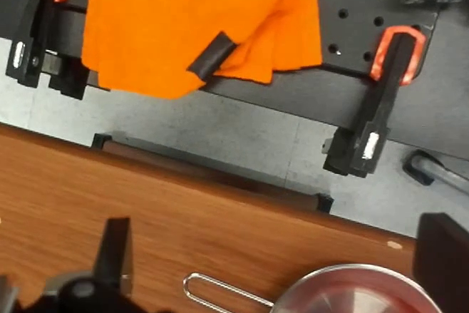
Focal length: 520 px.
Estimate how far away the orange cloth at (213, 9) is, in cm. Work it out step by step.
True span ≈ 17.0 cm
Edge pixels: (88, 9), (317, 9)
Apparent span = 317 − 88 = 229 px
Distance = focal length × true span / apparent span = 520 × 17.0 / 229 = 38.6 cm
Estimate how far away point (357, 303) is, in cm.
40.4
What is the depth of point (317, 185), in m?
1.179
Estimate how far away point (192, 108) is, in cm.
120.6
